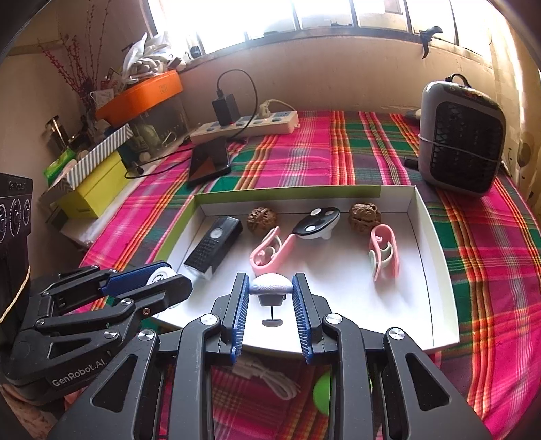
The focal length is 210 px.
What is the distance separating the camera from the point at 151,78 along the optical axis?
37.9 centimetres

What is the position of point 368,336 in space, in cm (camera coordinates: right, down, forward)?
(4.0, 4.6, 6.8)

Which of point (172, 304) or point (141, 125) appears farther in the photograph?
point (141, 125)

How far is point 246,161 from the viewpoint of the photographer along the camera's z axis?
1.108ft

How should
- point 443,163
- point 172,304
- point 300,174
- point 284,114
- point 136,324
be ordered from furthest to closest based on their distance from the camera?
point 284,114 → point 300,174 → point 443,163 → point 172,304 → point 136,324

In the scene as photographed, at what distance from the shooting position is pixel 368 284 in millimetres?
151

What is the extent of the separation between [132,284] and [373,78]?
58.3cm

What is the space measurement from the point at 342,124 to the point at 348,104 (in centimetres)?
13.0

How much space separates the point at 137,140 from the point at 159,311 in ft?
1.860

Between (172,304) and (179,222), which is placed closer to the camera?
(172,304)

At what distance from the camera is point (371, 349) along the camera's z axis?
0.061m

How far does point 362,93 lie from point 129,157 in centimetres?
66.8

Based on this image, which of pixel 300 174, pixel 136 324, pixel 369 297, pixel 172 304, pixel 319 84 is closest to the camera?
pixel 136 324

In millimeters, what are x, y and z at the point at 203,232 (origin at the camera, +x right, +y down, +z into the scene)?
(-78, 14, 237)

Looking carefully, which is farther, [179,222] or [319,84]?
[319,84]

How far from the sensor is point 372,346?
62mm

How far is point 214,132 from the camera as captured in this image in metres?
0.434

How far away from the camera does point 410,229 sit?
0.174m

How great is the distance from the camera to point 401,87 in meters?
0.363

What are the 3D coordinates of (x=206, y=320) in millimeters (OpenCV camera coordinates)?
(-26, 41, 77)

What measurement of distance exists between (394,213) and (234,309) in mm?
184

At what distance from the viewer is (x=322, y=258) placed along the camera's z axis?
0.179m

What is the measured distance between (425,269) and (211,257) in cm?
18.9
